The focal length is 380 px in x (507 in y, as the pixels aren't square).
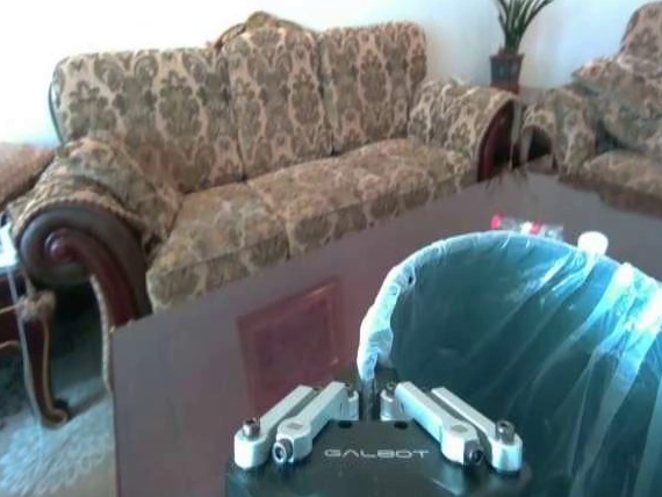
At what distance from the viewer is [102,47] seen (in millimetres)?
1903

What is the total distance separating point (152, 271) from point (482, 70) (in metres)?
2.805

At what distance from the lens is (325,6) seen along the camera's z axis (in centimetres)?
236.4

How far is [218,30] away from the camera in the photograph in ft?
6.967

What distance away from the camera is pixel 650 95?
1735 mm

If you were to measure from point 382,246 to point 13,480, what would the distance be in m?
1.370

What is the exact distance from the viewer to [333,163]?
6.711ft

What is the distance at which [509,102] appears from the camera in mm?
1997

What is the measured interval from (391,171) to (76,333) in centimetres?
152.2

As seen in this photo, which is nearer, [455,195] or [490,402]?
[490,402]

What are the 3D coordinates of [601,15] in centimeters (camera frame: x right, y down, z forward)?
(228.9, -148.0, 310.0)

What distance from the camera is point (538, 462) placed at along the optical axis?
1.069 ft

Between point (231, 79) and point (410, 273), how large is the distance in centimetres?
187.1

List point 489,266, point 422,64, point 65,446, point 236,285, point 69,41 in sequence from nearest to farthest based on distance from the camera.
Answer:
point 489,266, point 236,285, point 65,446, point 69,41, point 422,64

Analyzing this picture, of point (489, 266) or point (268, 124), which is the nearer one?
point (489, 266)

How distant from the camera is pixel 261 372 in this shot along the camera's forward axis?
77.4 centimetres

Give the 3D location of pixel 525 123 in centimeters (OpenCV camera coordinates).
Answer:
(103.8, -49.9, 196.9)

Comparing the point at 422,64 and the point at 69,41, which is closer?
the point at 69,41

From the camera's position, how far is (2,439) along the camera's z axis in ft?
4.687

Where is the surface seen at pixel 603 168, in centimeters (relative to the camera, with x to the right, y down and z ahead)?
(129.0, -28.3, 172.8)

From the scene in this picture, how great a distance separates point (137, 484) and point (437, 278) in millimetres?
554

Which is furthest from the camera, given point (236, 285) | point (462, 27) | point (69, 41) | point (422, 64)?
point (462, 27)

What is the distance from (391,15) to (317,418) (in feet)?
9.004
